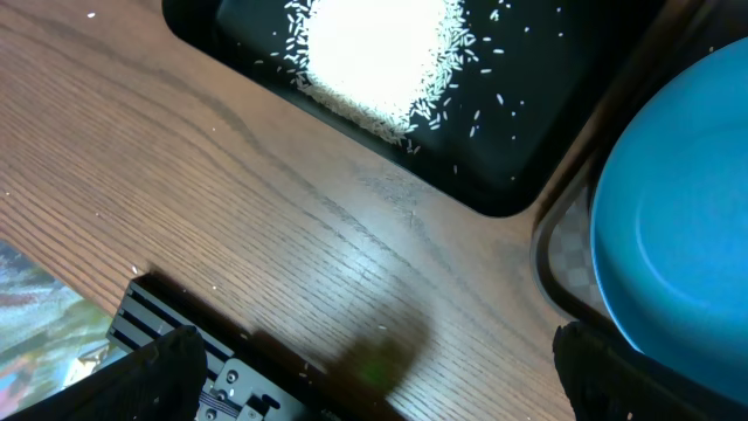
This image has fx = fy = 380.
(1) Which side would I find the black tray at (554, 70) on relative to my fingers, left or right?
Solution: Right
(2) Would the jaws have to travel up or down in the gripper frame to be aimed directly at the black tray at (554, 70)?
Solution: Up
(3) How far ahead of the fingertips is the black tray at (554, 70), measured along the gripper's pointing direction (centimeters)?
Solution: 18.5 cm
